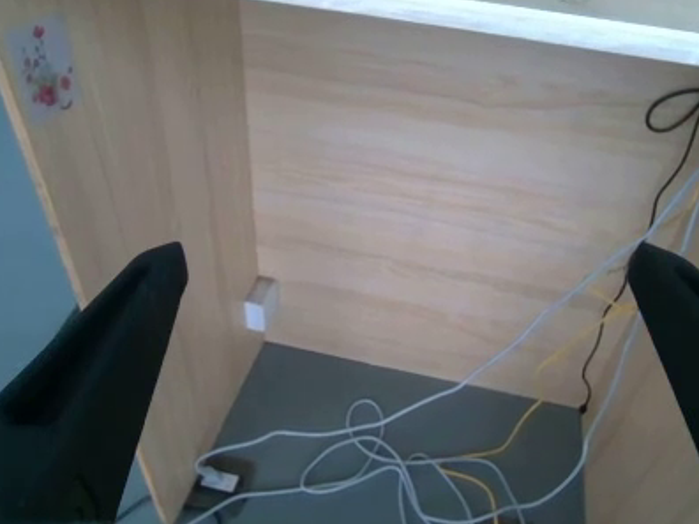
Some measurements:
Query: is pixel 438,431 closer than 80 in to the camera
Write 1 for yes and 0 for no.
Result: 1
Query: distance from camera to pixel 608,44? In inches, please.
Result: 12.9
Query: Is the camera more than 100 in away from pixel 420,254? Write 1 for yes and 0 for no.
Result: 0
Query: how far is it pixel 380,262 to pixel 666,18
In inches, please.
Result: 33.3
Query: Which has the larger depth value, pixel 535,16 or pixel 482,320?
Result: pixel 482,320
